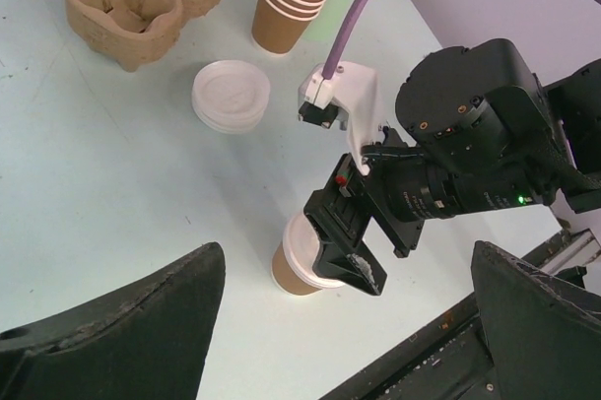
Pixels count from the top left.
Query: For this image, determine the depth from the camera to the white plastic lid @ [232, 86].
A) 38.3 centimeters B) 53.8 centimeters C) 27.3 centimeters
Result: B) 53.8 centimeters
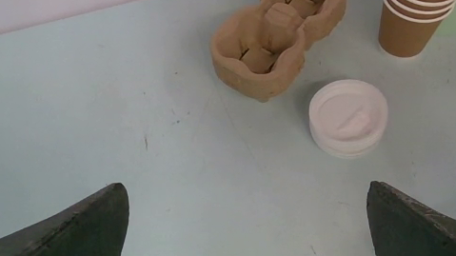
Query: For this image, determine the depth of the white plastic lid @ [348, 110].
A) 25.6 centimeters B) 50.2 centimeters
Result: B) 50.2 centimeters
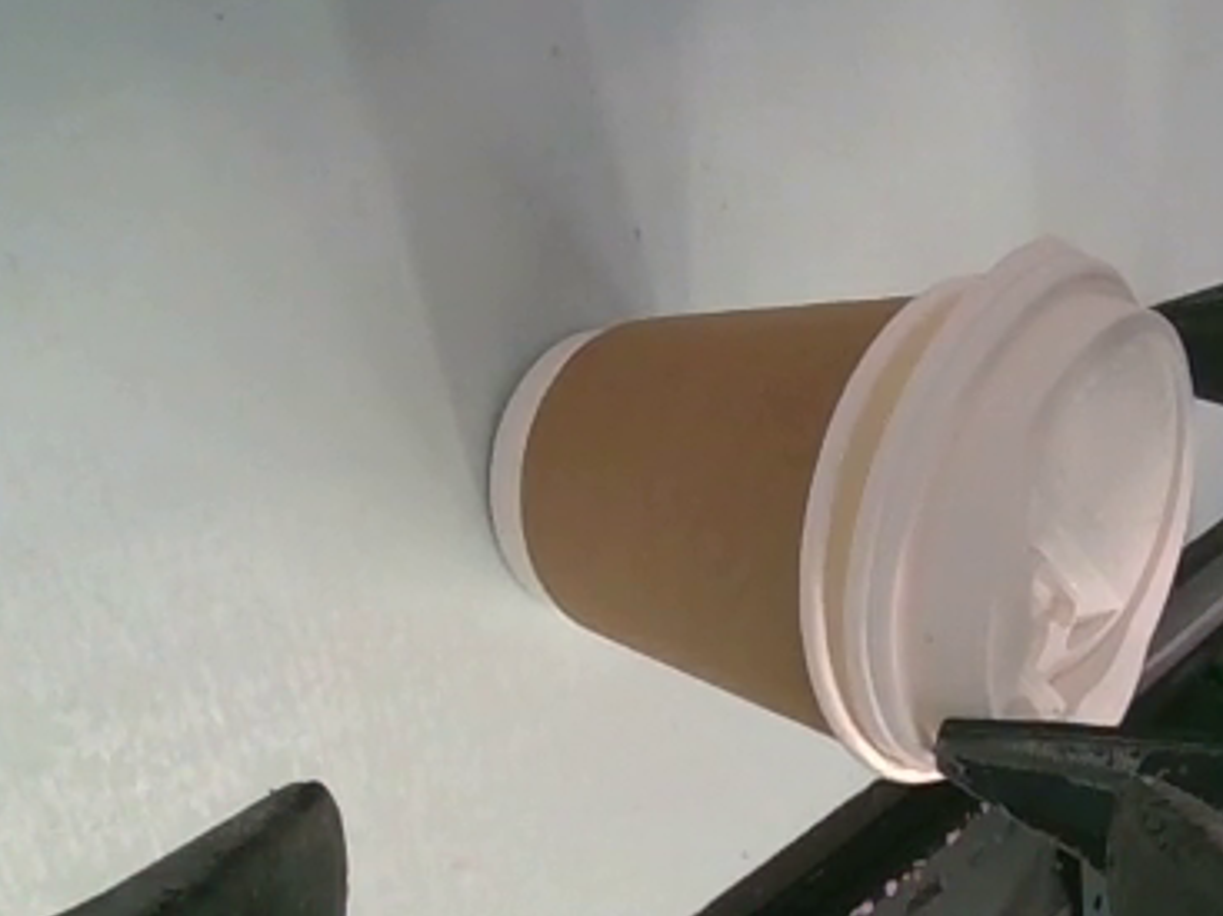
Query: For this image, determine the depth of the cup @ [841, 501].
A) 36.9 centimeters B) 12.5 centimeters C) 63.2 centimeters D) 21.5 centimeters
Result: D) 21.5 centimeters
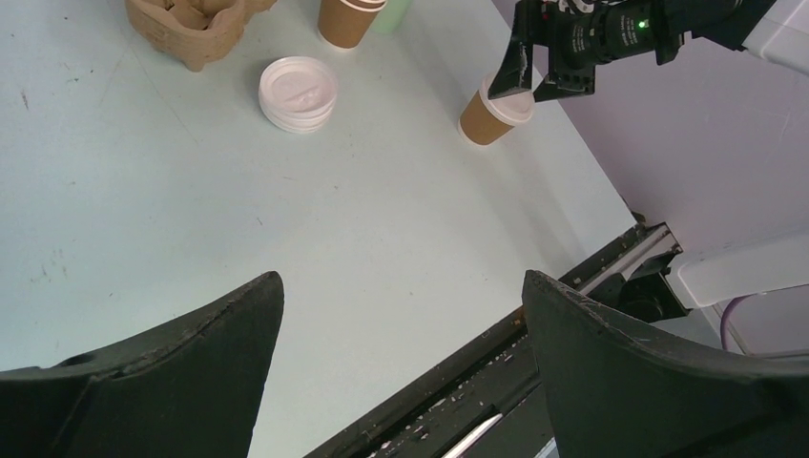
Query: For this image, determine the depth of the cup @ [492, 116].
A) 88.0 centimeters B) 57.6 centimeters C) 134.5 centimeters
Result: B) 57.6 centimeters
